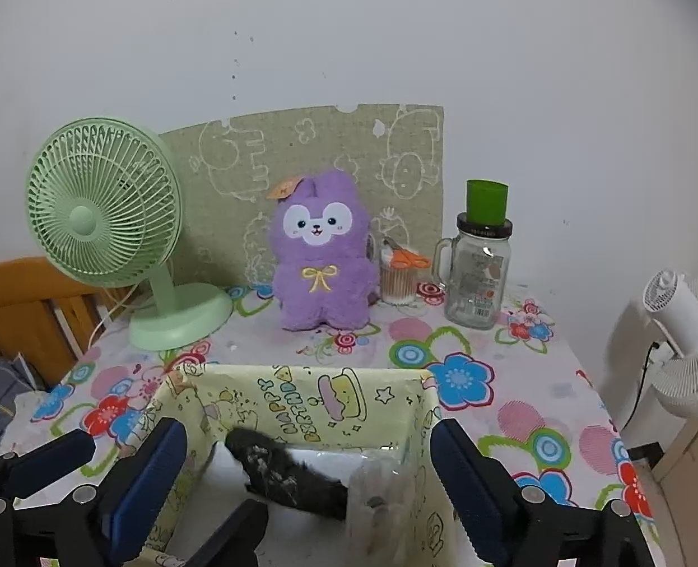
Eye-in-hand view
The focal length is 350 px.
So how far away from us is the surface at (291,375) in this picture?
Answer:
~23.3 centimetres.
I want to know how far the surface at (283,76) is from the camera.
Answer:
~43.5 centimetres.
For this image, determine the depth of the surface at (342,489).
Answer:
~22.0 centimetres.
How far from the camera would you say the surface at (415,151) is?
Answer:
~48.3 centimetres.
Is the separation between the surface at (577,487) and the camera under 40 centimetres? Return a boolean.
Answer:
True
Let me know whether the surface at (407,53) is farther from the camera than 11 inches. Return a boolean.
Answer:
True
